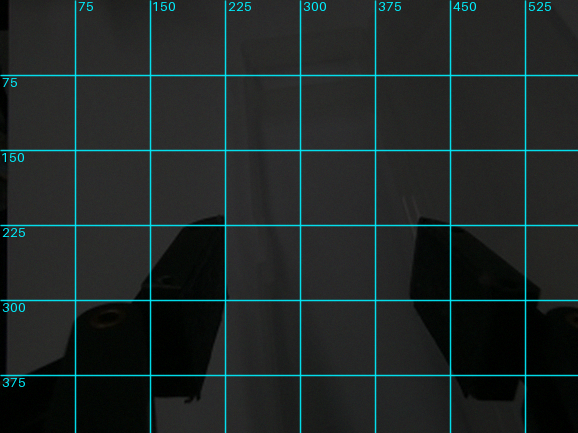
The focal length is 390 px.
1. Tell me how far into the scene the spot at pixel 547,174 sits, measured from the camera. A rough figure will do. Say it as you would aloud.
twelve centimetres
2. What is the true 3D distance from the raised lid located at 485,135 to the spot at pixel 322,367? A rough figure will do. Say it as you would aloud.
eleven centimetres
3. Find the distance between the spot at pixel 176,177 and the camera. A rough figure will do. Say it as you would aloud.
twenty centimetres
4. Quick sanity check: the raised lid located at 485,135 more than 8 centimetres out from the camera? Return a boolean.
true
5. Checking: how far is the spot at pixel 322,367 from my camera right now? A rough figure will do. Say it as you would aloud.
fifteen centimetres
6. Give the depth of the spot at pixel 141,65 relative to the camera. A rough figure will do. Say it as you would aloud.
twenty-five centimetres
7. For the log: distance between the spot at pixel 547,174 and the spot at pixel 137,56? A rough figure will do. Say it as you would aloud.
twenty-four centimetres
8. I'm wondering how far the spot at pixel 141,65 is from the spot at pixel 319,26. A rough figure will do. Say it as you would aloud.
twelve centimetres
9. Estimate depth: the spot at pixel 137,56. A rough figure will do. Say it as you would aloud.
twenty-six centimetres
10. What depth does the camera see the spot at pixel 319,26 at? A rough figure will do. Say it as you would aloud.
twenty-six centimetres
